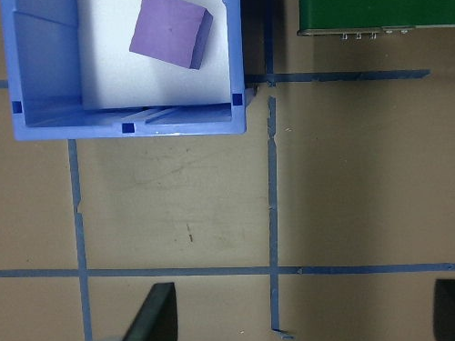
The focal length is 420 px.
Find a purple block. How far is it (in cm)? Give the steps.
Position in the image: (169, 28)
Opposite edges: (137, 19), (207, 40)
Size in the image = √((207 - 137)² + (40 - 19)²) = 73 px
Real size ≈ 7.3 cm
Distance from the camera = focal length × real size / size in the image = 420 × 7.3 / 73 = 42.0 cm
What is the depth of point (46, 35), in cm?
39.1
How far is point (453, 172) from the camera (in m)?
0.497
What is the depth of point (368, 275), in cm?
52.1
